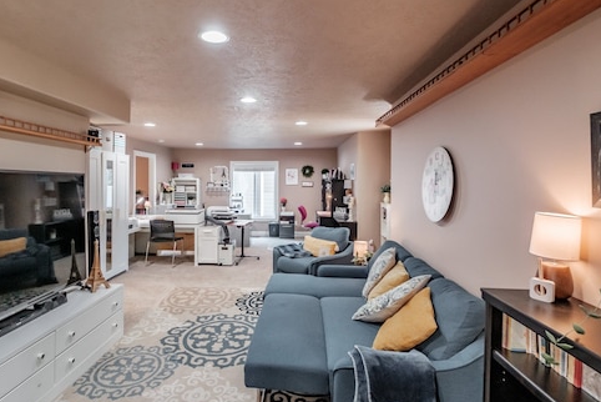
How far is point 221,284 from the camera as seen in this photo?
4.75 metres

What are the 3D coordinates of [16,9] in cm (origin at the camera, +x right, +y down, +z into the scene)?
(-144, -97, 150)

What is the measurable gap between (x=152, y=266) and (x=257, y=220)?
151 inches

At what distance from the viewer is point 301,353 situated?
6.87ft

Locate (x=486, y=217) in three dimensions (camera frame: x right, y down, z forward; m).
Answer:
(1.08, 0.09, 2.03)

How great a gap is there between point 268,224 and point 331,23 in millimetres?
7320

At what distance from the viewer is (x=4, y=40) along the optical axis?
1842mm

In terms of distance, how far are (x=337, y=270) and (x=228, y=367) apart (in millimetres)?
1632

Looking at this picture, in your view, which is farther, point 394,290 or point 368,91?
point 368,91

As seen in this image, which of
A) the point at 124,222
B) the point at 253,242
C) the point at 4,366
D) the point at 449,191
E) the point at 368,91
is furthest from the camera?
the point at 253,242

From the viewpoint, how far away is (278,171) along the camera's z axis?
29.4 ft

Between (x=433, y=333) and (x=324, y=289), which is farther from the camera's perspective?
(x=324, y=289)

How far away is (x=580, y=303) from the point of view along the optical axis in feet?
4.49

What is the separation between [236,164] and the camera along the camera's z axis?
29.3 ft

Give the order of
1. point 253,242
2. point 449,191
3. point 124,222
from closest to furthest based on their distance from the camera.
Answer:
point 449,191 < point 124,222 < point 253,242

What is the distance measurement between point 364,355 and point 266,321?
942 mm

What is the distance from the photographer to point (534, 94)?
1622 mm

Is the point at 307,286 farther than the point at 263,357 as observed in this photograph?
Yes

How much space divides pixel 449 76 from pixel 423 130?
3.09ft

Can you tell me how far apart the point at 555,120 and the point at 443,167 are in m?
1.01

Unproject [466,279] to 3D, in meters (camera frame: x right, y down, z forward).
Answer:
(1.07, 0.50, 2.27)

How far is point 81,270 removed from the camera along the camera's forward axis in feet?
9.38

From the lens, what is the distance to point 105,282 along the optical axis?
2.93 metres
